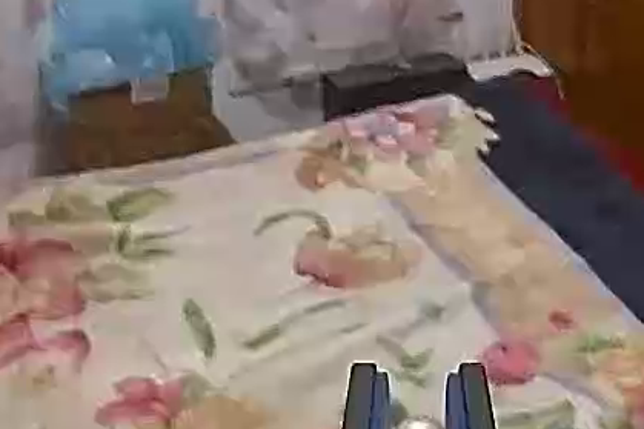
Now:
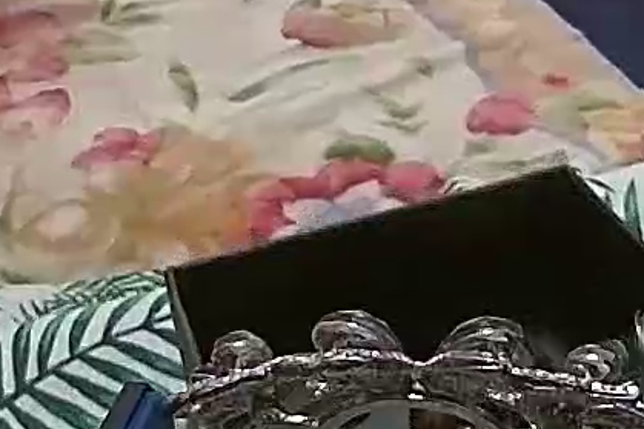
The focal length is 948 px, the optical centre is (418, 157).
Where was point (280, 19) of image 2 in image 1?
[293, 253]
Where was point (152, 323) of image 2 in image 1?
out of view
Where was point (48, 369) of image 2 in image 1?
out of view
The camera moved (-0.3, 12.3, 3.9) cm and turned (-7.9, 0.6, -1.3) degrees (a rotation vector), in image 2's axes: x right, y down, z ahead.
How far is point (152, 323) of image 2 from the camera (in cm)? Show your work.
Match in image 1: out of view, so can't triangulate
Depth by eye ≈ 30.4 cm
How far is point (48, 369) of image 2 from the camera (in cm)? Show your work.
Match in image 1: out of view, so can't triangulate
Depth by eye ≈ 28.6 cm
